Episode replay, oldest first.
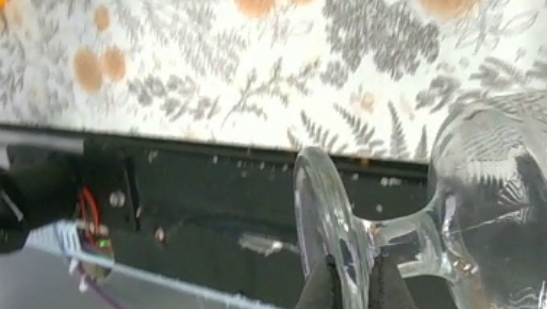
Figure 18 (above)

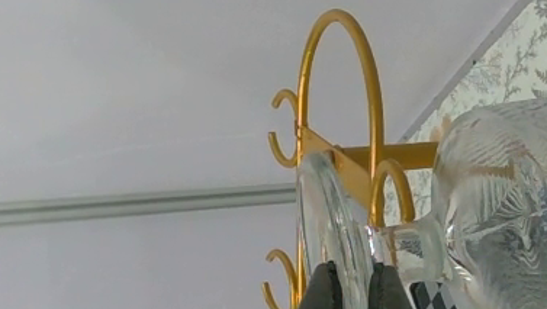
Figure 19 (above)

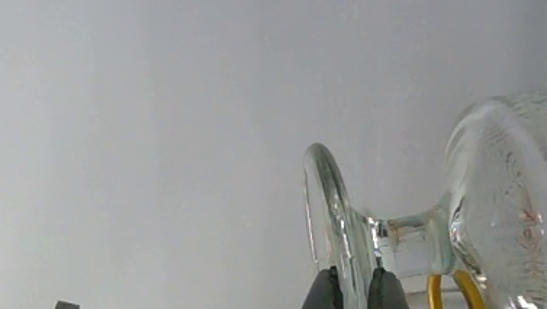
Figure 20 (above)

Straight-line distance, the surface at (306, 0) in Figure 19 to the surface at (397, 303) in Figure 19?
Straight line: 21.6 inches.

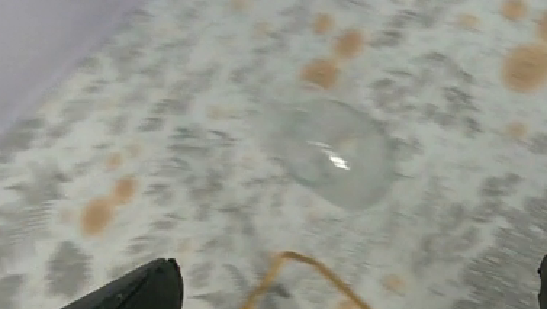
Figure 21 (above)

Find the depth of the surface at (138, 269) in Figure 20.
36.5 inches or so.

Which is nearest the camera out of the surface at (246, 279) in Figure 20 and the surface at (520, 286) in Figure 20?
The surface at (520, 286) in Figure 20, by the look of it.

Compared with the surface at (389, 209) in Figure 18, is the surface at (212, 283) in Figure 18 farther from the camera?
Yes.

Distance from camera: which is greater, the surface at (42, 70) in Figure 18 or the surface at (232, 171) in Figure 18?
Looks like the surface at (42, 70) in Figure 18.

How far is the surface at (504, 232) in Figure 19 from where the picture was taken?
That's 5.4 inches.

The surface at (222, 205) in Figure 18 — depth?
It's about 20.5 inches away.

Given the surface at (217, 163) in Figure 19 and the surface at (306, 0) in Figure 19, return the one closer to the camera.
The surface at (306, 0) in Figure 19 is nearer.

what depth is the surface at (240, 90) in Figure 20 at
34.8 inches or so.

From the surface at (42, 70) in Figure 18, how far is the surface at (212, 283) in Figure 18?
About 10.6 inches, straight-line.

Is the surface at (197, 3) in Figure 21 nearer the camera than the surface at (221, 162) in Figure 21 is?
No.

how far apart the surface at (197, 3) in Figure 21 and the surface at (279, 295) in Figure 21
approx 12.8 inches

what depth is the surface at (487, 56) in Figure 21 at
Approximately 19.0 inches.

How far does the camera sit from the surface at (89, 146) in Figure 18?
24.3 inches or so.

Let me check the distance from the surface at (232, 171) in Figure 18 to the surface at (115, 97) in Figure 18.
Around 5.7 inches, point to point.

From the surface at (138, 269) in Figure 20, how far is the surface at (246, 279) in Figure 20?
Looks like 6.0 inches.

